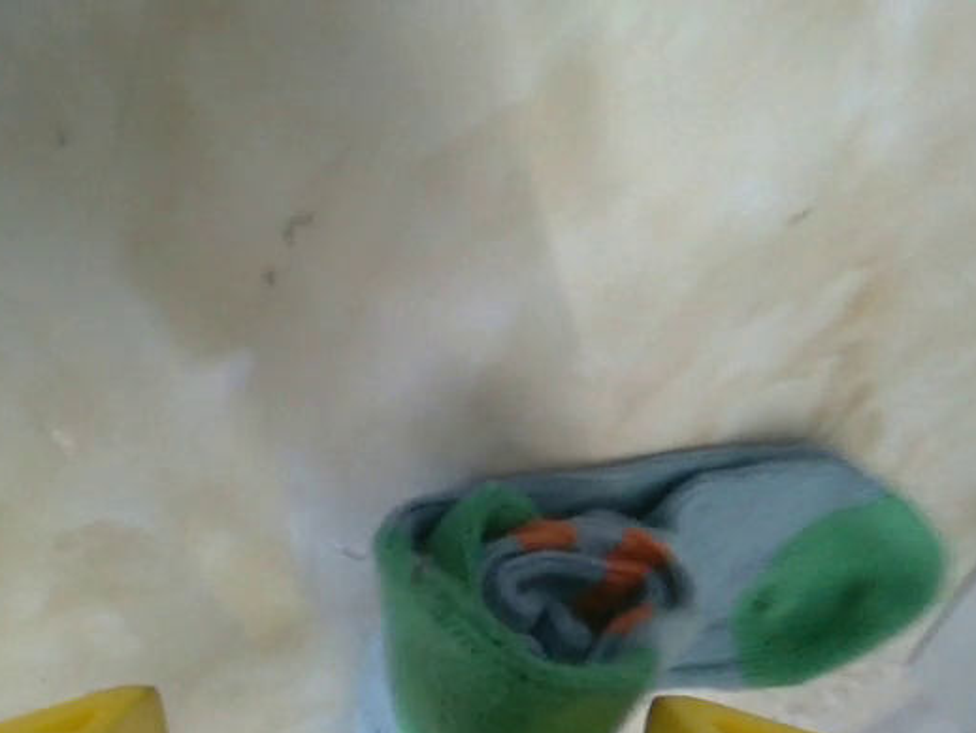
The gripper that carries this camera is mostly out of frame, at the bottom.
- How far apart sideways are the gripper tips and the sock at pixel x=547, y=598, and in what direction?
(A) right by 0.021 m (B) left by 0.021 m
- (A)
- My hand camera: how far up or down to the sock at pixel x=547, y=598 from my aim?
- Up by 0.005 m.
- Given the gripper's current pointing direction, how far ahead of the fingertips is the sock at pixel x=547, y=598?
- 0.021 m.
